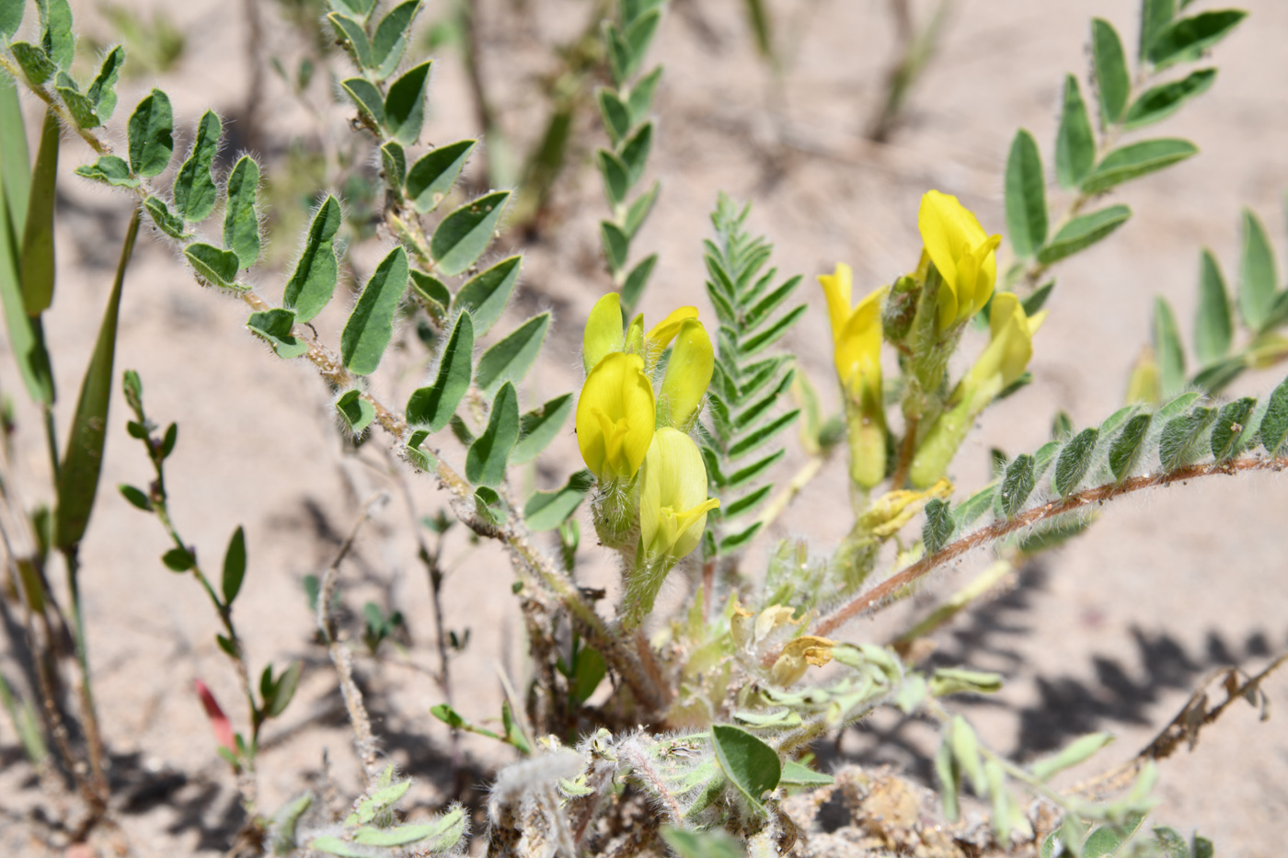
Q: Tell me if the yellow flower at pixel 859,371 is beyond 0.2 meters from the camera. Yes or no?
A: No.
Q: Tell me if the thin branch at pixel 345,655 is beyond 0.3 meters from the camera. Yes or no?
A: No.
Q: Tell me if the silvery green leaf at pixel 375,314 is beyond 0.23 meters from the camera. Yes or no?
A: No.
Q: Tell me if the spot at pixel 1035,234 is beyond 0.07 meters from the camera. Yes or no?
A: Yes.
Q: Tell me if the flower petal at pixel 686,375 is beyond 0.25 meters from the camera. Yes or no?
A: No.
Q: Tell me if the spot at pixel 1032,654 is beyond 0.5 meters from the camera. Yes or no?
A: No.
